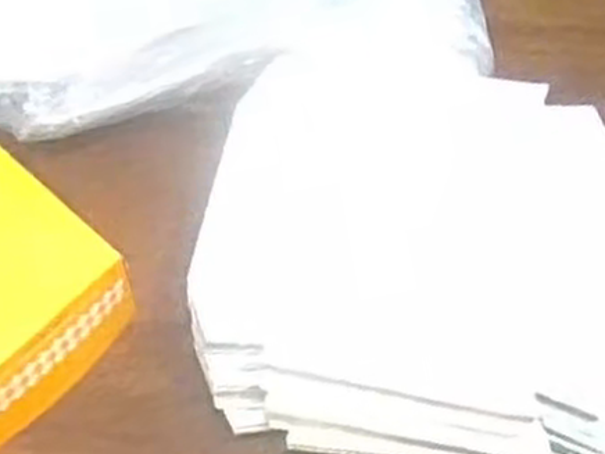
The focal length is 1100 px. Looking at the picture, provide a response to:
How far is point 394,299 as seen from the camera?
47.6cm

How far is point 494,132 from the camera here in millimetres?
532

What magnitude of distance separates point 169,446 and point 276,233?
0.334ft

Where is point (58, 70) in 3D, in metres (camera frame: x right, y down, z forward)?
(-0.122, -0.079, 0.542)

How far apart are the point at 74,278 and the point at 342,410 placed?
117 mm

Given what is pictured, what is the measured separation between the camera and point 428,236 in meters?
0.50

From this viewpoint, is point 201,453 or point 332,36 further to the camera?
point 332,36

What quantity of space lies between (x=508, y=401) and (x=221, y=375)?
112mm

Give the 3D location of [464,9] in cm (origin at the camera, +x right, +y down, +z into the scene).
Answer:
(8.5, -11.4, 58.1)

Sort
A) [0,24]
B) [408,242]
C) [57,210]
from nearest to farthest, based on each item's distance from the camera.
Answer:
[57,210] → [408,242] → [0,24]

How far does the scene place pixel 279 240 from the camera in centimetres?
48.6

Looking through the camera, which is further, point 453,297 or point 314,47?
point 314,47

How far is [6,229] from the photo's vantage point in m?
0.44

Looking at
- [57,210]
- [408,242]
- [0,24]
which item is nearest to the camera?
[57,210]

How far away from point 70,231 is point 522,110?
22.8 centimetres

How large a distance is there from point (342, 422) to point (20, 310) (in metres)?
0.13

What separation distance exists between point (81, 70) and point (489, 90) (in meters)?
0.20

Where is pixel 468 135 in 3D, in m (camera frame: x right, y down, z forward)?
(0.078, -0.044, 0.532)

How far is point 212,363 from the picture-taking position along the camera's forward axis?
44.6 centimetres

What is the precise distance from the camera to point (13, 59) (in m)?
0.55

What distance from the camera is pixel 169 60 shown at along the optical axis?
0.53 meters

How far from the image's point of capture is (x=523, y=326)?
470mm

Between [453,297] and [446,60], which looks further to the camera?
[446,60]
